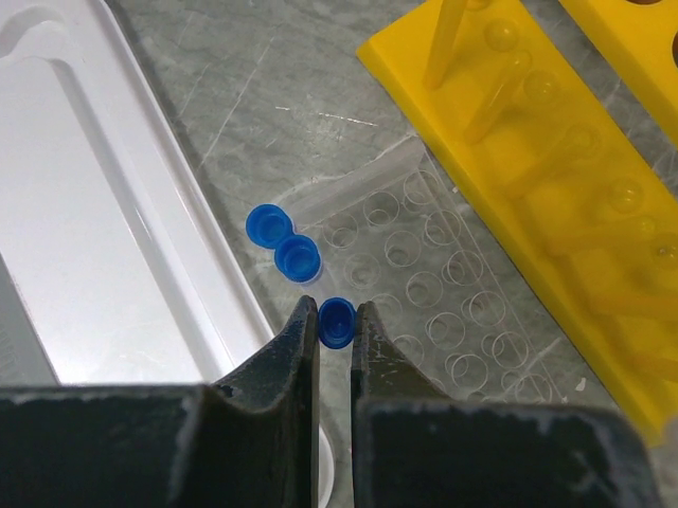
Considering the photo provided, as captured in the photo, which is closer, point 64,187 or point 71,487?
point 71,487

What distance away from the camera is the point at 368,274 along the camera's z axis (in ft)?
0.715

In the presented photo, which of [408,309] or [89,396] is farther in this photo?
[408,309]

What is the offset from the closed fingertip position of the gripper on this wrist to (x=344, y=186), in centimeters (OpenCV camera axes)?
(0.2, -5.1, 7.5)

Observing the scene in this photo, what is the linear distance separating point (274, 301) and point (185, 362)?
0.154ft

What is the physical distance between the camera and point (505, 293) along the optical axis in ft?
0.706

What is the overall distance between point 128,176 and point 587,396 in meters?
0.238

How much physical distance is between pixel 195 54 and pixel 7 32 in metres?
0.086

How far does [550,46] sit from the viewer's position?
0.210 meters

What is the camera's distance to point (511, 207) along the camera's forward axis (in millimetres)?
206

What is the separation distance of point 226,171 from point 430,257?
0.355 ft

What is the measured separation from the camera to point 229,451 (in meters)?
0.039

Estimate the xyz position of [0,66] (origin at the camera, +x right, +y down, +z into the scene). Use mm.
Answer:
(-162, -90, 227)

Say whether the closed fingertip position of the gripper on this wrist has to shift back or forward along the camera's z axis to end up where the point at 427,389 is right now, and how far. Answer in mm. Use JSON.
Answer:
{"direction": "back", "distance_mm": 69}

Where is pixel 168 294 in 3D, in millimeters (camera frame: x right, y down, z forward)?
(-76, 18, 208)

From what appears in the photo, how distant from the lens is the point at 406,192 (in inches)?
8.75

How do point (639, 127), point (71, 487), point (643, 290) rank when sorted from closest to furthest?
point (71, 487) → point (643, 290) → point (639, 127)

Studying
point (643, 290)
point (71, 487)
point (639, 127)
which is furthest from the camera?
point (639, 127)

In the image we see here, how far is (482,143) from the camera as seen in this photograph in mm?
209

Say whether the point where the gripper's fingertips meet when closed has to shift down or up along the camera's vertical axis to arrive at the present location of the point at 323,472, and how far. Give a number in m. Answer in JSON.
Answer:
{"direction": "down", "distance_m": 0.018}

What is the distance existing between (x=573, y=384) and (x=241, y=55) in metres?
0.230

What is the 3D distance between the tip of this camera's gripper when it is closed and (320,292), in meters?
0.069

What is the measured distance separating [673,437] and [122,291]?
10.37 inches

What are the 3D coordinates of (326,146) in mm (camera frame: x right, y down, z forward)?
(-6, -53, 227)

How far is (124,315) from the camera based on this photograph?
0.680 ft

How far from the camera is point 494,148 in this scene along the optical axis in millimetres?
209

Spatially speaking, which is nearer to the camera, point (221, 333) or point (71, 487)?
point (71, 487)
